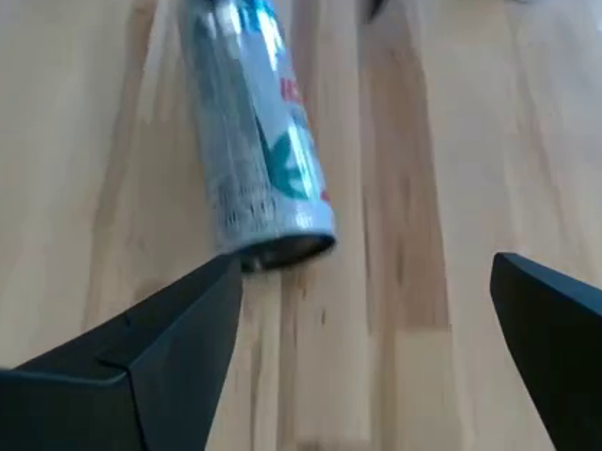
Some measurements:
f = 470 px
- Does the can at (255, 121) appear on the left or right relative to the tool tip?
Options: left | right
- left
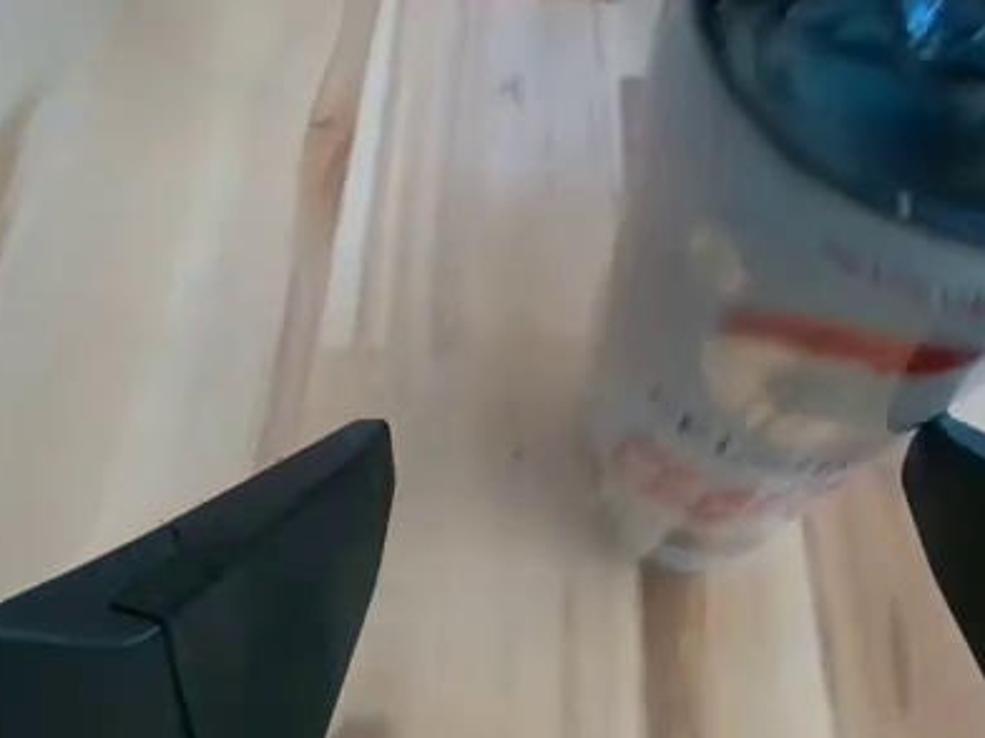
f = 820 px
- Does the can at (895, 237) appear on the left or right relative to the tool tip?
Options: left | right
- right
